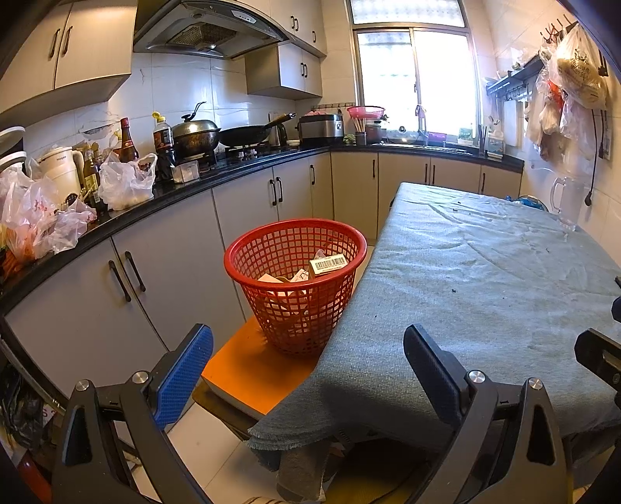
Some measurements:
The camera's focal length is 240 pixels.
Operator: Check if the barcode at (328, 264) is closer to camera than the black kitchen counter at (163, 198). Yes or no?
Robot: Yes.
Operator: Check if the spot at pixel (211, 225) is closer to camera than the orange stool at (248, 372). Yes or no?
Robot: No.
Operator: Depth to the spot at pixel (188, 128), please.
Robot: Somewhere near 82.1 cm.
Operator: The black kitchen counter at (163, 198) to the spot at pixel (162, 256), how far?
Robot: About 17.2 cm, straight-line.
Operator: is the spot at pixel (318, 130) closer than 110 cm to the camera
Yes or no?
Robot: No.
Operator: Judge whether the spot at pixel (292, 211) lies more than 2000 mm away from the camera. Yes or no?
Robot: No.
